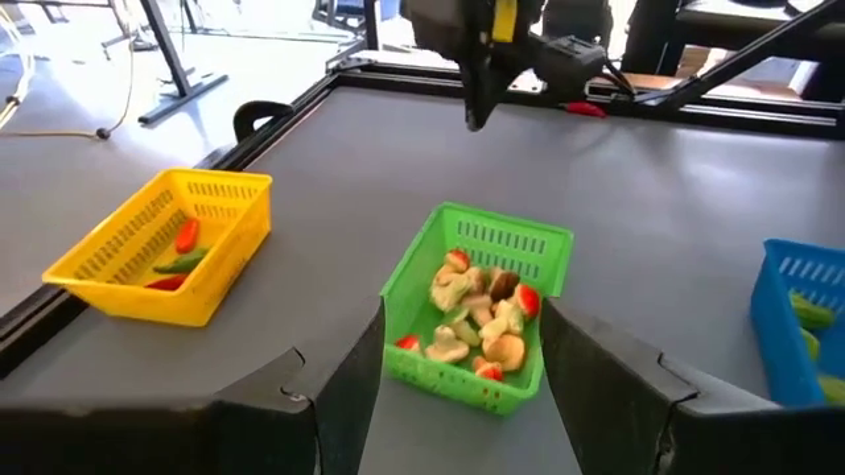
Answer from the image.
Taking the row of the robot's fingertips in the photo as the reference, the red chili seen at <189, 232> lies above it.
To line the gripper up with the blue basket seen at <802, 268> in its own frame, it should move 27.8 cm to the right and 7.5 cm down.
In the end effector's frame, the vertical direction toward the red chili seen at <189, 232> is down.
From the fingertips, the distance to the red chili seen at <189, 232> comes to 39.3 cm.
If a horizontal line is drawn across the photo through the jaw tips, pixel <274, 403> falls below it.
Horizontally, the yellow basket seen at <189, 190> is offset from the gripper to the left.
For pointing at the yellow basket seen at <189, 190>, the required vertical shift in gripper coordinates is down.
